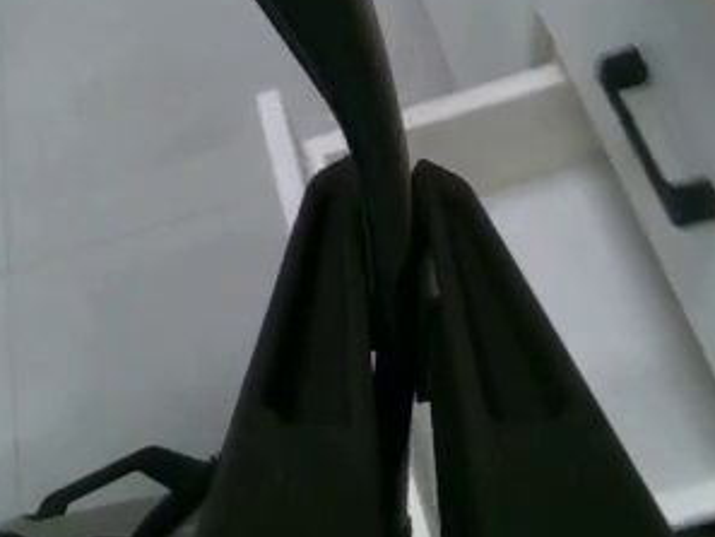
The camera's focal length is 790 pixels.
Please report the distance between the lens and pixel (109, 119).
Close to 127.6 centimetres.
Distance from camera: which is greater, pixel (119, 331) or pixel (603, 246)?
The more distant is pixel (119, 331).
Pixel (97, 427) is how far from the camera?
About 111.1 centimetres from the camera.
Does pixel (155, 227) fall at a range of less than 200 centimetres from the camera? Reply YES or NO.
YES
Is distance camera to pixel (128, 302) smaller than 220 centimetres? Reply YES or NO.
YES
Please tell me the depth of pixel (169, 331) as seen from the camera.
Around 113.3 centimetres.
